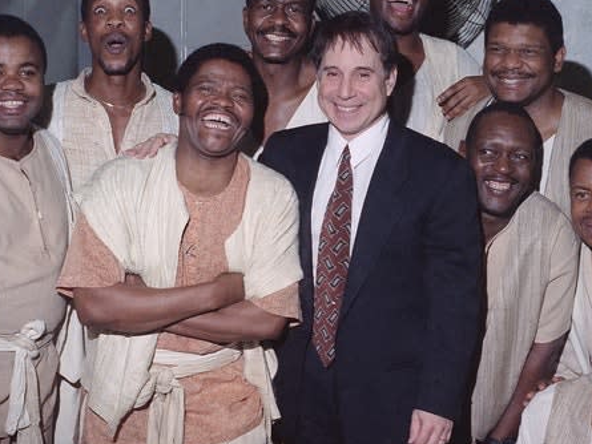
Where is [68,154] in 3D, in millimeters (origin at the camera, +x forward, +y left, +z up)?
(2966, 846, 250)

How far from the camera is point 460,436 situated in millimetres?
2844

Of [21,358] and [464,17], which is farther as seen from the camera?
[464,17]

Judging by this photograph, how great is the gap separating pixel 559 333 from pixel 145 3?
197 cm

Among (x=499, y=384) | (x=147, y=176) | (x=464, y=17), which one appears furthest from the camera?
(x=464, y=17)

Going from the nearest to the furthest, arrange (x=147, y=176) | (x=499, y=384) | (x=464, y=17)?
(x=147, y=176) < (x=499, y=384) < (x=464, y=17)

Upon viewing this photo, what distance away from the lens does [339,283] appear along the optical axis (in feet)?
7.79

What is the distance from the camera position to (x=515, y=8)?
3.12 metres

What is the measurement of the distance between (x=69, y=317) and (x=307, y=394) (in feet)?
2.89

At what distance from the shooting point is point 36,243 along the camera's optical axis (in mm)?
2565

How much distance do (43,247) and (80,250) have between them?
40cm

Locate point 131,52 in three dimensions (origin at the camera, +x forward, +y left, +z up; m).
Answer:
(3.06, 0.63, 0.65)

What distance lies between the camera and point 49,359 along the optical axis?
264 centimetres

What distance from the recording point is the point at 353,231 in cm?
239

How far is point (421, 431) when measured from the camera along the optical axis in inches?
93.3

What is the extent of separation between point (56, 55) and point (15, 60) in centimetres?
666

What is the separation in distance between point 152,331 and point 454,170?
995 millimetres

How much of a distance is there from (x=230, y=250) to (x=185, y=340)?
0.96ft

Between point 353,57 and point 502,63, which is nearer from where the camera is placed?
point 353,57

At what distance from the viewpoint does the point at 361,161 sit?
246cm

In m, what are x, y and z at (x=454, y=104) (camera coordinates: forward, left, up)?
(3.22, -0.64, 0.47)

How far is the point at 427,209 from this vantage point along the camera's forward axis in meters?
2.36
